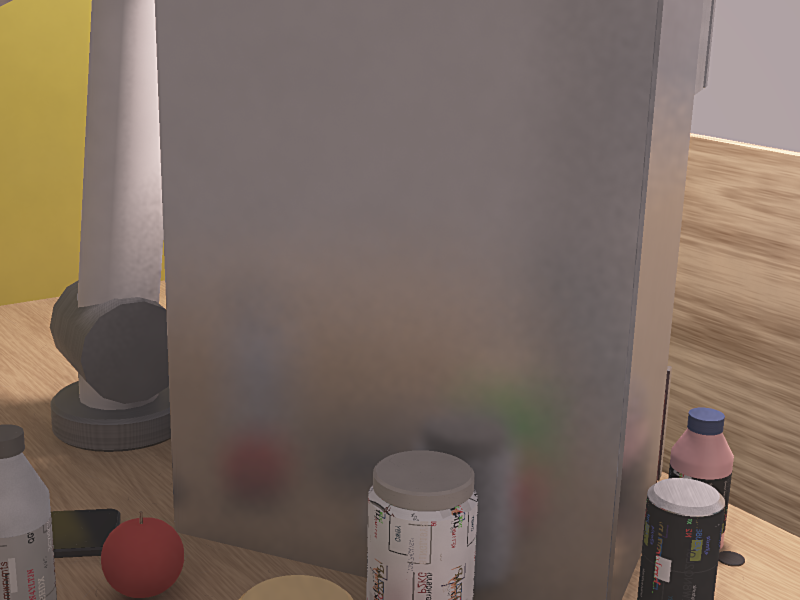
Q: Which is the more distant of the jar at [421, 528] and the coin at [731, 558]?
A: the coin
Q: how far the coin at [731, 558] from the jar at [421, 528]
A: ~32.5 cm
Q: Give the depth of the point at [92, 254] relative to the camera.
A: ~113.3 cm
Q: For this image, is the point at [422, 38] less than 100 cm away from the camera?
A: yes
